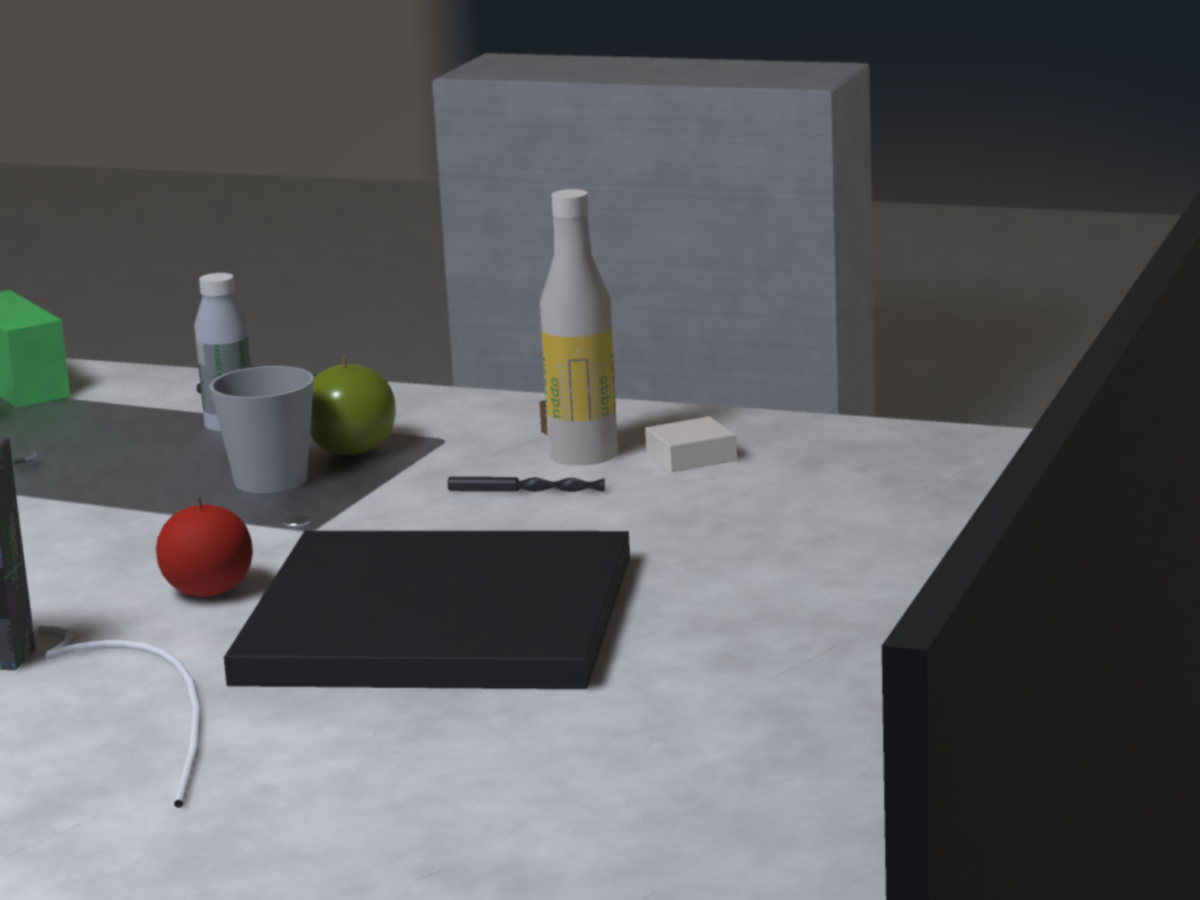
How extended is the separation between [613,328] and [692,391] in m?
0.166

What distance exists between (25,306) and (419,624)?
0.815 meters

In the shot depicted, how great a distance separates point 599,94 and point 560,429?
214.3 centimetres

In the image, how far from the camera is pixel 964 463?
7.643 ft

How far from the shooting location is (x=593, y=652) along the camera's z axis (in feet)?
6.429

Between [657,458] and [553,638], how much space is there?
0.437 m

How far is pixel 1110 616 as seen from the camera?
1593 mm

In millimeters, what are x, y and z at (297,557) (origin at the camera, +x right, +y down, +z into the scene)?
(-232, 83, 2134)

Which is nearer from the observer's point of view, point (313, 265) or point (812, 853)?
point (812, 853)

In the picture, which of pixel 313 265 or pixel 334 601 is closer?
pixel 334 601

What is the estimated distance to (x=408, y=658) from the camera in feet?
6.366

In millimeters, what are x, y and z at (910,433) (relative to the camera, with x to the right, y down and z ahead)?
(269, -14, 2409)

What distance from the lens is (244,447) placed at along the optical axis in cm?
232.5

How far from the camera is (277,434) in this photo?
2.319 metres

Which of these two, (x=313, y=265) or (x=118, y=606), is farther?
(x=313, y=265)

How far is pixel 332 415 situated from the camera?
238.3 centimetres

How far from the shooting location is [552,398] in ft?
7.755

